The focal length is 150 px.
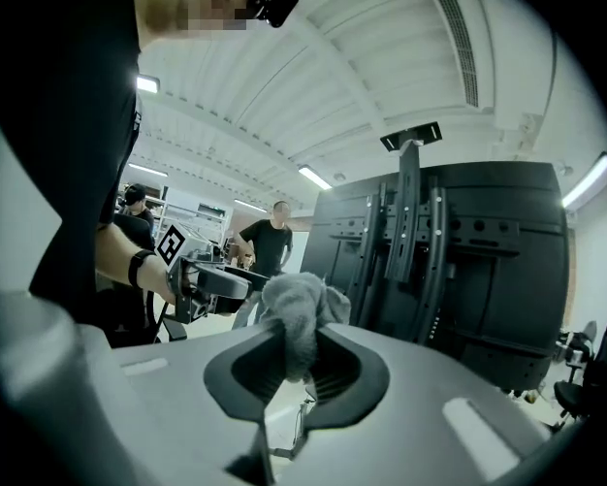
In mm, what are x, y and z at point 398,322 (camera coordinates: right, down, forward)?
(307, 256, 392)

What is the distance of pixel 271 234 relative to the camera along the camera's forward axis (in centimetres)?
139.3

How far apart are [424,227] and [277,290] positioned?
466mm

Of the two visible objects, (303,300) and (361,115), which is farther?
(361,115)

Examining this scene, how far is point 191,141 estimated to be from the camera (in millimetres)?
2178

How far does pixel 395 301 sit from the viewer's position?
424 mm

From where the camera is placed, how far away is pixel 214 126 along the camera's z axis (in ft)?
5.298

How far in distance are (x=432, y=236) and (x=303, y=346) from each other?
0.413m

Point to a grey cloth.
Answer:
(301,303)

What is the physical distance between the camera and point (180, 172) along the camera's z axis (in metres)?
3.536

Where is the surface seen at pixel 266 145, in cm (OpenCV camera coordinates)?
(-63.4, -167.9, 220.4)

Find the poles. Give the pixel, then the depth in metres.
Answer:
(408, 239), 0.389 metres

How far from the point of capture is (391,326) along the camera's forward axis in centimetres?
40.4

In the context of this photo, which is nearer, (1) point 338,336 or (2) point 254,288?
(1) point 338,336

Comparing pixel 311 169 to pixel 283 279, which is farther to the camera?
pixel 311 169

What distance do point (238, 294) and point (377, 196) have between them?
515mm

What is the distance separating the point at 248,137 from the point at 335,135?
1.350 meters

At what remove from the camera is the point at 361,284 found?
0.440 m

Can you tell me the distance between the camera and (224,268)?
247 mm
